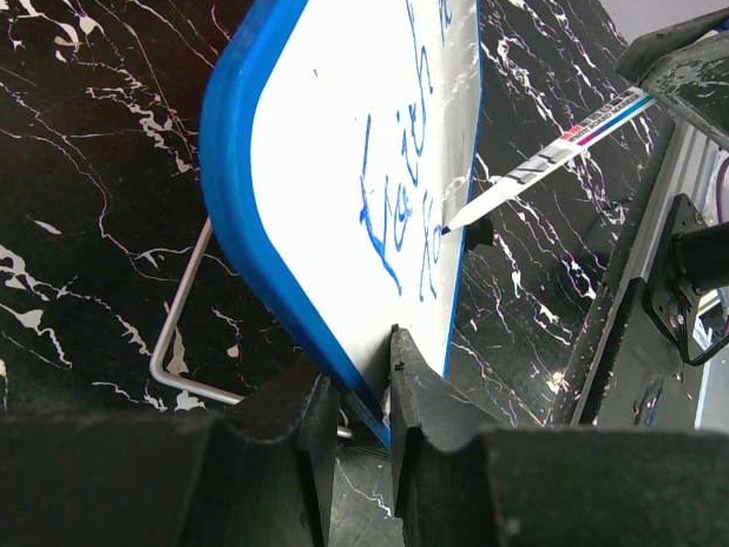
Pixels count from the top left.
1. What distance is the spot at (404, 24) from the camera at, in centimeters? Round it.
Approx. 14 cm
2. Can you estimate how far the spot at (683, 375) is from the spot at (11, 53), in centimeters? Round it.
Approx. 55 cm
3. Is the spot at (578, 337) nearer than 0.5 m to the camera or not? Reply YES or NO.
YES
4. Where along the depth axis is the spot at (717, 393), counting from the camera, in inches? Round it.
Approx. 19 in
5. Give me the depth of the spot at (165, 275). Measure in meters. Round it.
Approx. 0.21 m
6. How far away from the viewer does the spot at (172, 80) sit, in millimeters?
Approx. 242 mm
